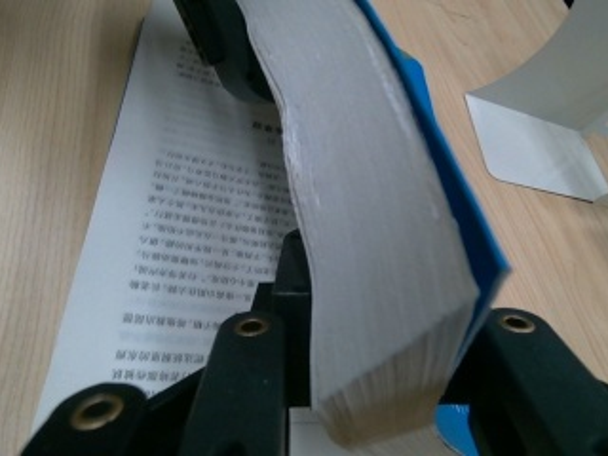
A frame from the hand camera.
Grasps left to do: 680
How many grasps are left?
680 grasps
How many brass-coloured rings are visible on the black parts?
There are three brass-coloured rings.
in the picture how much farther away point (67, 227) is than the grey page block at pixel (371, 219)
(in cm) A rough figure will do.
9 centimetres
the depth at point (92, 29) (cm)? A rough figure will do.
23 centimetres
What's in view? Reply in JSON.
["thick book with blue cover", "printed pages", "black gripper", "light wood-grain table", "curved white object"]
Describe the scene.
A black gripper holds a thick book with a blue cover, its page edges facing the camera. Below it, printed pages lie on a light wood-grain table. A curved white object stands at the upper right.
what is distance of point (73, 293) to the camera
(in cm) A rough figure will do.
16 centimetres
camera to point (44, 411) distance pls
(in cm) A rough figure will do.
14 centimetres
